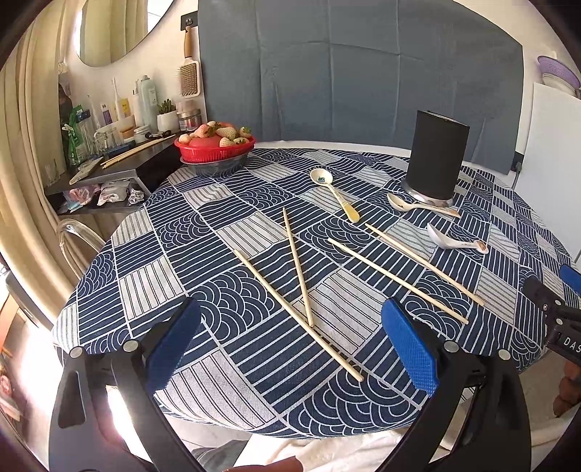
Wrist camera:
(1) Depth estimate for the point at (352, 327), please.
A. 17.8cm B. 37.9cm C. 8.3cm
Solution: A. 17.8cm
(2) how far the point at (397, 170) from the point at (352, 327)
A. 82.8cm B. 22.3cm C. 43.0cm
Solution: C. 43.0cm
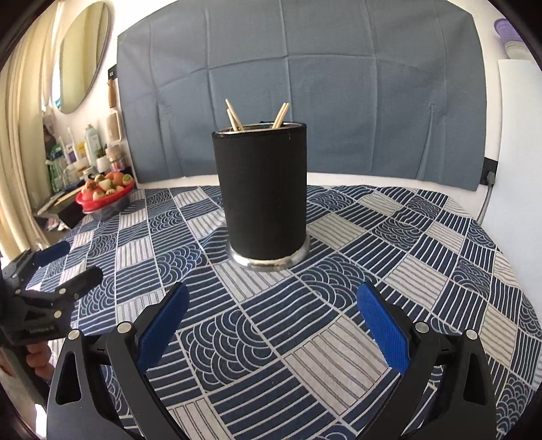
(3) Depth estimate for the point at (149, 320), please.
A. 7.1cm B. 5.0cm
Solution: A. 7.1cm
(4) how far the point at (327, 214) from the point at (149, 320)
A. 18.1cm B. 57.4cm C. 32.2cm
Solution: C. 32.2cm
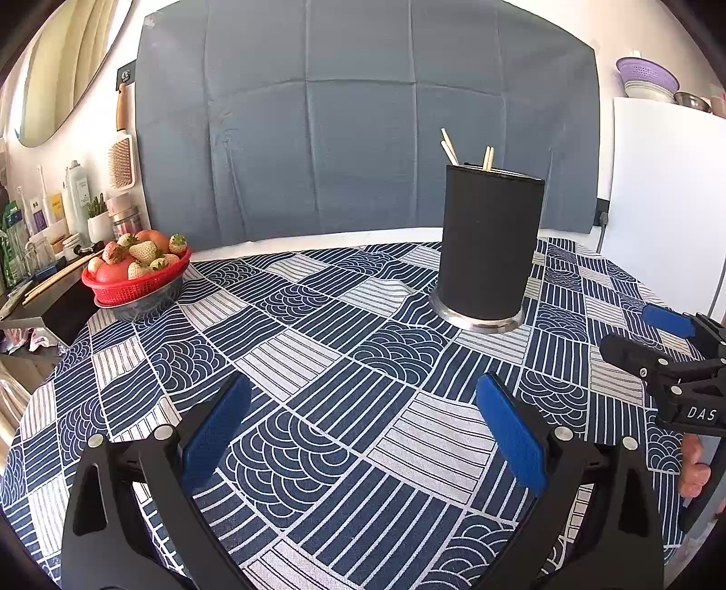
(5) Depth estimate for the point at (489, 517), please.
A. 11.2cm B. 5.9cm
Solution: A. 11.2cm
(6) how far the point at (232, 357) from the point at (513, 360)
A. 26.7cm B. 13.8cm
Solution: A. 26.7cm
